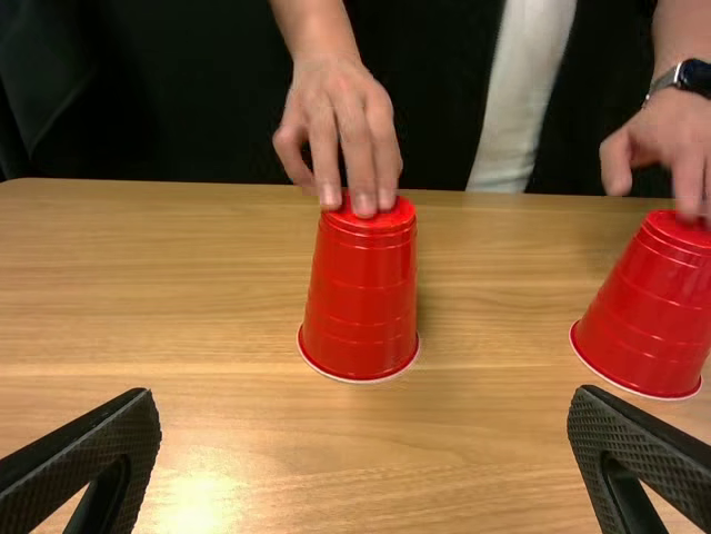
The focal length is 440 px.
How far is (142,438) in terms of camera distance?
0.075m

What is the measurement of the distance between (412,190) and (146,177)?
1.294 feet

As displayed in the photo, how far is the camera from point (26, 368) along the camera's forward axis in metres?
0.293

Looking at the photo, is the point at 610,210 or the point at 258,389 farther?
the point at 610,210

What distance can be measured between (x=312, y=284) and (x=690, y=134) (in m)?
0.285

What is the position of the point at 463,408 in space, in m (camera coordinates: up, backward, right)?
(-0.096, -0.290, 0.070)

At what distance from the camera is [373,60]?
0.588 metres

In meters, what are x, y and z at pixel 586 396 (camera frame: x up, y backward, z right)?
(-0.024, -0.078, 0.041)

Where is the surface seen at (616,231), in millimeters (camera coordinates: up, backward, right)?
(42, -551, 328)

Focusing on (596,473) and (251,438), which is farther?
(251,438)

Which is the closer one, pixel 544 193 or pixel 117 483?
pixel 117 483

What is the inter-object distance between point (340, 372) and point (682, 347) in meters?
0.236

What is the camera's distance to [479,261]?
462 mm

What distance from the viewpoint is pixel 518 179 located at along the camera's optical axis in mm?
677

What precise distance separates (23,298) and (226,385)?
0.676 ft

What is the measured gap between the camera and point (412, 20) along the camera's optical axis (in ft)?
1.847

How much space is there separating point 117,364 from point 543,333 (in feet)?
1.089

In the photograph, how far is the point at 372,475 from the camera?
0.801ft

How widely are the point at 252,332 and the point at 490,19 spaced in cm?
49.9

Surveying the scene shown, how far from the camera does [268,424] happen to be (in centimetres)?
26.9

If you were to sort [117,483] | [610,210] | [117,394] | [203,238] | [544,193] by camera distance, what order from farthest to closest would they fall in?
[544,193] > [610,210] > [203,238] > [117,394] > [117,483]

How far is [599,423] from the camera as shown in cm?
7.3

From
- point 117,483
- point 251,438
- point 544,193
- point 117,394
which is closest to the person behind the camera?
point 117,483
